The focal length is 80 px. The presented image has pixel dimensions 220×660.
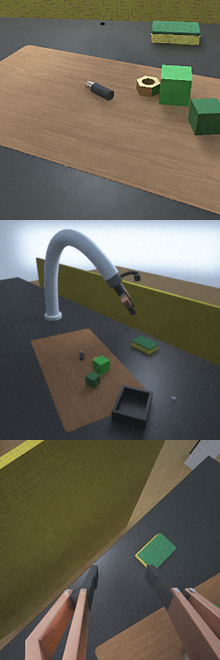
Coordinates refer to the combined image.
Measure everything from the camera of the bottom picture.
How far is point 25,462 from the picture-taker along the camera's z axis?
14.3cm

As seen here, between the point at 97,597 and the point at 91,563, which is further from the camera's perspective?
the point at 91,563

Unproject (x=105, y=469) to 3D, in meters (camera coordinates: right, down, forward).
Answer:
(-0.013, -0.261, 0.266)

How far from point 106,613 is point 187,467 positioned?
7.784 feet

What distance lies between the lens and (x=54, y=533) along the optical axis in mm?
313

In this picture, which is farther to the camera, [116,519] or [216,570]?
[116,519]

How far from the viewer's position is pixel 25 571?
1.167ft

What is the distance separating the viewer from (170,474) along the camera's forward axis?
4.507 ft

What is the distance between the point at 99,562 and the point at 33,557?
0.924 ft

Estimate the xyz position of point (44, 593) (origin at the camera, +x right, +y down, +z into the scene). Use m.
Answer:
(-0.621, 0.415, 0.786)

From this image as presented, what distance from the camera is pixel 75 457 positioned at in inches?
7.34

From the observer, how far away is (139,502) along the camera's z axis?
4.222 feet

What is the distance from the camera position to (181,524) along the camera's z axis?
0.267 metres

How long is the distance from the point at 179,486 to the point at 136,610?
0.434m

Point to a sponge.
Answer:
(156, 551)

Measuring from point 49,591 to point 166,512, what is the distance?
3.667ft

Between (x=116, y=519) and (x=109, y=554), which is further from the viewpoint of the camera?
(x=116, y=519)

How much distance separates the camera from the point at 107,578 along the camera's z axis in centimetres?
23.9
